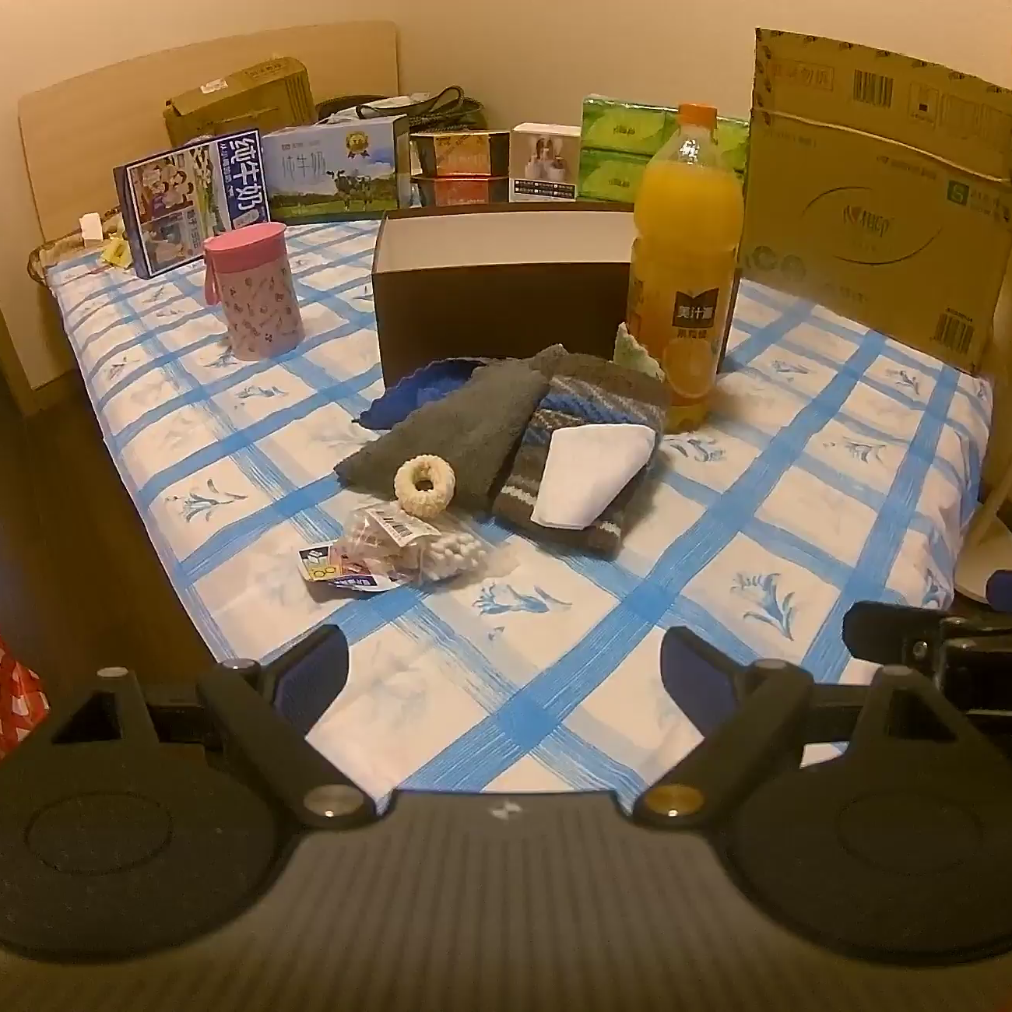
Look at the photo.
[request] If I stand where the camera is, which way do I move my hand to go from the pink canister to the striped knit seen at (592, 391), right or left?
[reply] right
[request] If you stood in front of the camera, facing it, which way, right or left, would you turn your head to look straight at the pink canister?
[reply] right
